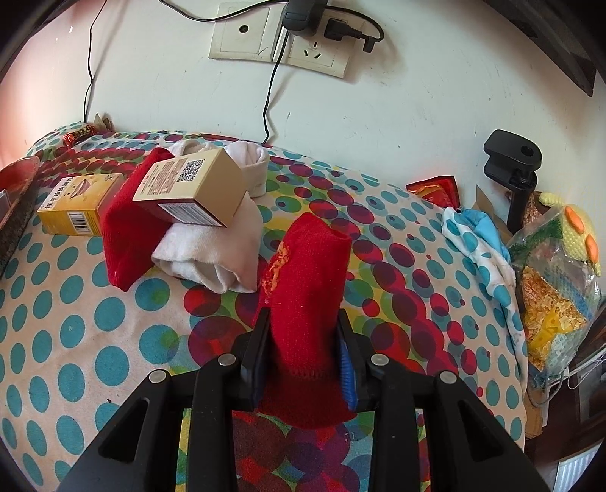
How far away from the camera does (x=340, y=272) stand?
101 mm

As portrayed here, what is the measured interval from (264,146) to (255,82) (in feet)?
0.29

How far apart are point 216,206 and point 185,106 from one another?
0.887 ft

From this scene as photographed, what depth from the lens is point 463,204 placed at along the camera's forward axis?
0.981ft

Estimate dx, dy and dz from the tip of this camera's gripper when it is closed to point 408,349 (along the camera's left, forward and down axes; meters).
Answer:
(-0.072, 0.010, 0.027)

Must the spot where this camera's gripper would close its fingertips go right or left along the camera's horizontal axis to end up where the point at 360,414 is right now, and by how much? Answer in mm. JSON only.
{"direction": "right", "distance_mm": 31}

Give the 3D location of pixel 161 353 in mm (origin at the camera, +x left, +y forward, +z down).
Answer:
(77, 103, 53)

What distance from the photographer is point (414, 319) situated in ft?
0.52

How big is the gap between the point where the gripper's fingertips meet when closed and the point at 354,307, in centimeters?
4.2

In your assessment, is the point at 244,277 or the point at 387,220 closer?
the point at 244,277

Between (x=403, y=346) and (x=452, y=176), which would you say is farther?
(x=452, y=176)

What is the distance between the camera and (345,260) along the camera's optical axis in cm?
10.2

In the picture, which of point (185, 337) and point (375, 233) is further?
point (375, 233)

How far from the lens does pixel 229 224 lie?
10.7 cm

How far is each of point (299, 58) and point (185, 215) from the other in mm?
226

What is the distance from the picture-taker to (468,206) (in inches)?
11.79

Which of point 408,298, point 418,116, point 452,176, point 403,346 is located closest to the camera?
point 403,346

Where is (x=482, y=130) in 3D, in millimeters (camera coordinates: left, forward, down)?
(-244, 209, -173)

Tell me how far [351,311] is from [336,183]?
0.528 ft

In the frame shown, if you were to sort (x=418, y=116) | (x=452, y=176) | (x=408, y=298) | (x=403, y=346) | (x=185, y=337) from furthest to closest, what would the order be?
(x=452, y=176) > (x=418, y=116) > (x=408, y=298) > (x=403, y=346) > (x=185, y=337)

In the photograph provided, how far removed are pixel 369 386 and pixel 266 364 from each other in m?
0.04

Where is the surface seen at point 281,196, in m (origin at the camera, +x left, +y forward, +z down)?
(0.019, 0.216, -0.057)

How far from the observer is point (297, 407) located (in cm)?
7.9

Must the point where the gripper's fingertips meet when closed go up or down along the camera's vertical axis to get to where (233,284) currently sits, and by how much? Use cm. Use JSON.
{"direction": "up", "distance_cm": 2.1}

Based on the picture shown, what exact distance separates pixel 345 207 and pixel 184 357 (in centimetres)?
19.3

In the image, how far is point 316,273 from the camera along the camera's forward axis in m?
0.10

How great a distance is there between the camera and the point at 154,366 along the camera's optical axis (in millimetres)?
97
